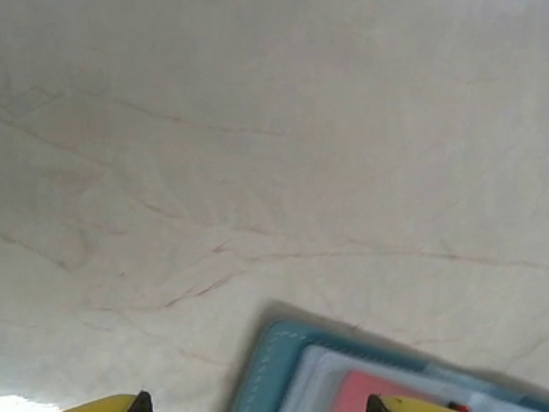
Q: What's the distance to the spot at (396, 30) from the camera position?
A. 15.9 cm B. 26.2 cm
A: A. 15.9 cm
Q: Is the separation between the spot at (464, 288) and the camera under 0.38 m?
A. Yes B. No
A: A. Yes
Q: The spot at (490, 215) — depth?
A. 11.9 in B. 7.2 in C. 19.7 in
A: B. 7.2 in
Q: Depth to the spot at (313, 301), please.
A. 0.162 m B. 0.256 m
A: A. 0.162 m
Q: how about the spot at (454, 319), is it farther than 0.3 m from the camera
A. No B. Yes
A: A. No
